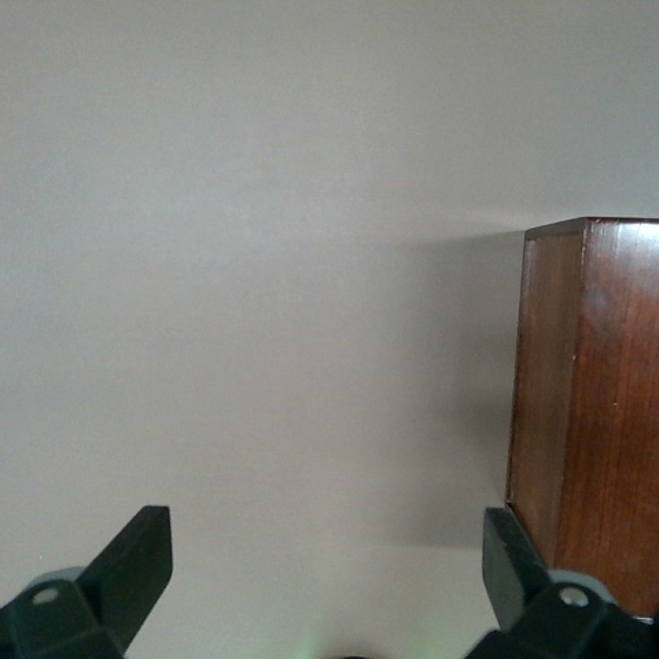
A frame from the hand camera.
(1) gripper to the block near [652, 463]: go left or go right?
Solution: From what I can see, right.
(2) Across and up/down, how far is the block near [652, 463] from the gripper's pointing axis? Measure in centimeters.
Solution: Go 25.4 cm right and 6.8 cm down.
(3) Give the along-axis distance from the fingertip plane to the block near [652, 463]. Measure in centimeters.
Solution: Looks like 27.2 cm.
